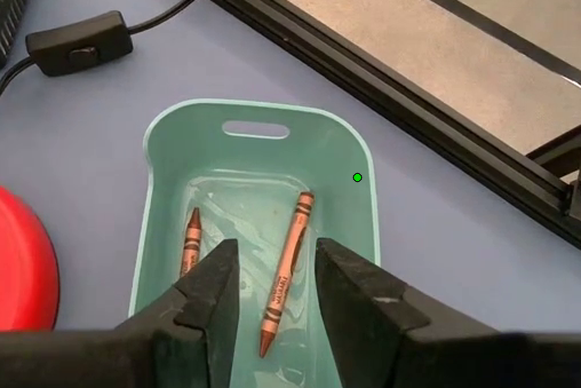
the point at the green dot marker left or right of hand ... right
